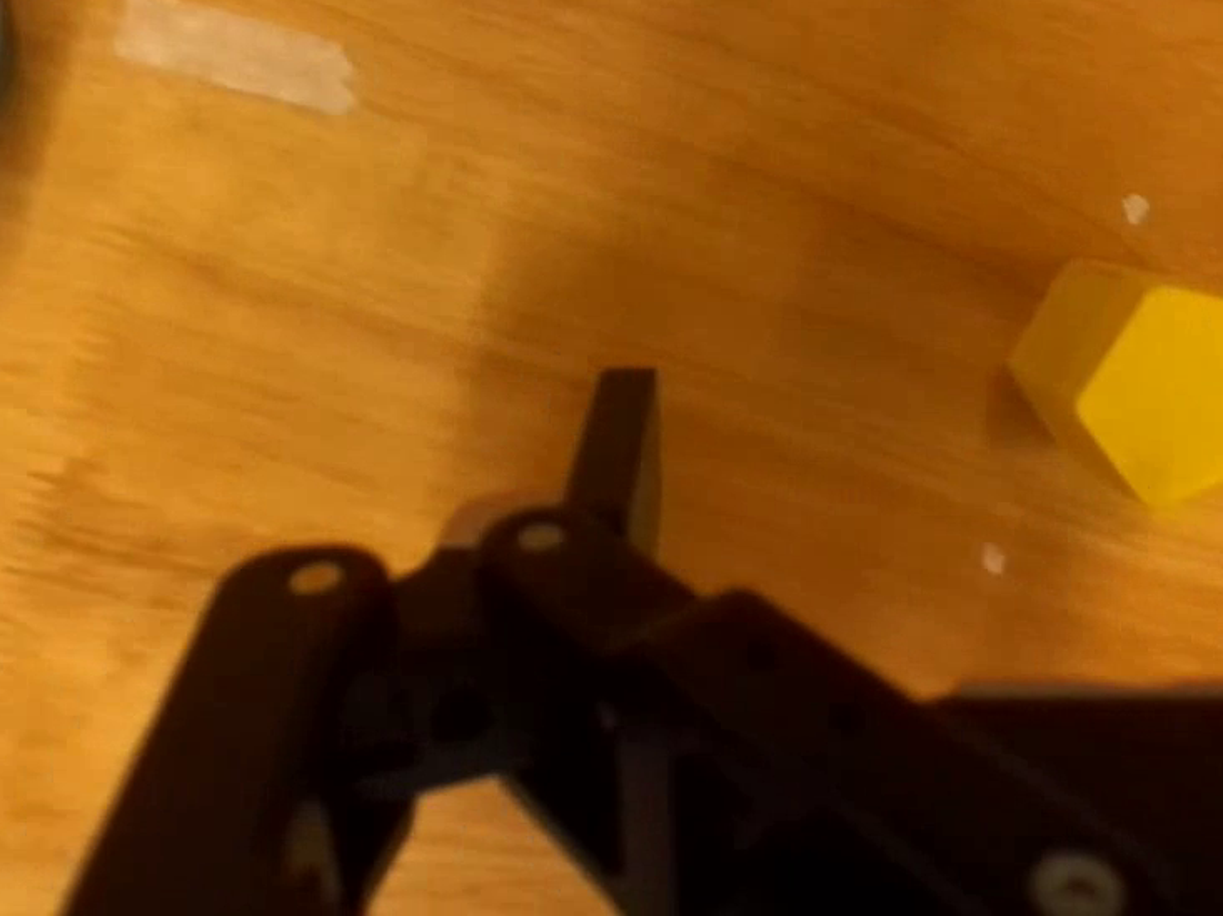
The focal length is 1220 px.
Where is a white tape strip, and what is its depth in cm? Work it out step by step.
Pixel: (237, 49)
Endpoints: (115, 21), (354, 81)
Span in the image = sqrt((354 - 115)^2 + (81 - 21)^2) = 246 px
Physical span ≈ 4.5 cm
Depth = focal length * physical span / span in the image = 1220 * 4.5 / 246 = 22.3 cm
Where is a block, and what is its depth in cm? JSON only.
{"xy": [1182, 392], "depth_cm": 21.5}
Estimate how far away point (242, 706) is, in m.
0.090
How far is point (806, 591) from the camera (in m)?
0.264
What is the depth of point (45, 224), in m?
0.238
